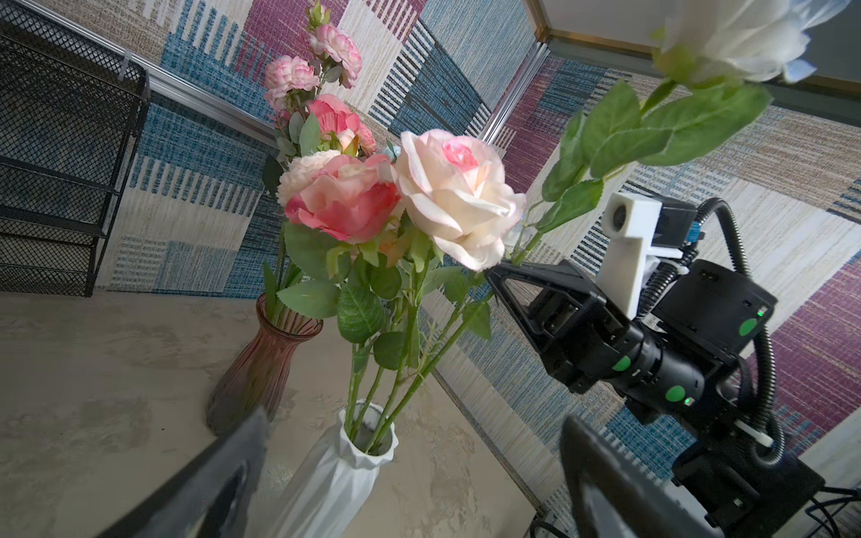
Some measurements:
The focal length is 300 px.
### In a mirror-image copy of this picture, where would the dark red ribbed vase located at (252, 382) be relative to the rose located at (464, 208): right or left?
right

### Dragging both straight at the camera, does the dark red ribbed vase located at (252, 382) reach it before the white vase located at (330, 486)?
no

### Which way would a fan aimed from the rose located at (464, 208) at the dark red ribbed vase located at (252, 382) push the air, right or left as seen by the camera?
left

